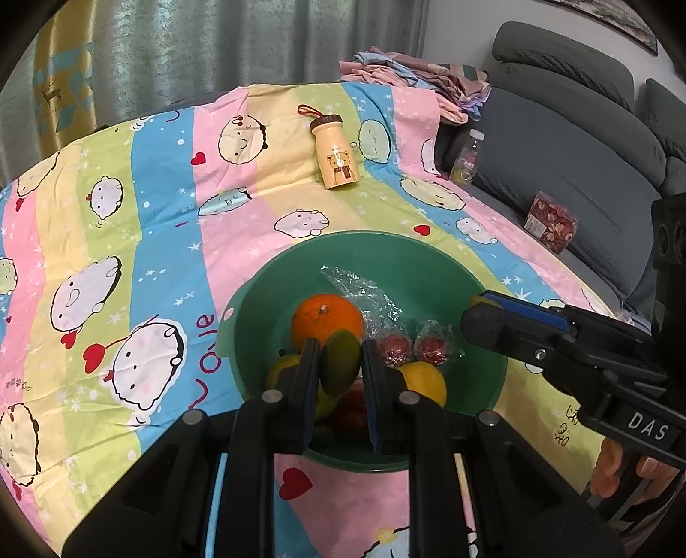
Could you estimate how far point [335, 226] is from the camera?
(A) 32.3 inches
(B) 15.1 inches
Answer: (B)
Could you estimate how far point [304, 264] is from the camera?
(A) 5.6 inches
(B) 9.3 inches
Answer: (B)
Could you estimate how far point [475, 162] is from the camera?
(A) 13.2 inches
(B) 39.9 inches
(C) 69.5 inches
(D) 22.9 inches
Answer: (D)
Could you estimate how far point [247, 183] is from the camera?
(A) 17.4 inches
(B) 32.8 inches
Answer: (A)
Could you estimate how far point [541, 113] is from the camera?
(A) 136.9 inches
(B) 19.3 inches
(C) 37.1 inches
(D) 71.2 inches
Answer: (B)
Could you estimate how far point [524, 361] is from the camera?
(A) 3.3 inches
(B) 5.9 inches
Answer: (A)
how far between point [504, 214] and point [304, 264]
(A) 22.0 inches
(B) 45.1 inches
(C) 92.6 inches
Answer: (A)
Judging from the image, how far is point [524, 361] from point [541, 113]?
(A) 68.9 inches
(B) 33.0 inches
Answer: (B)
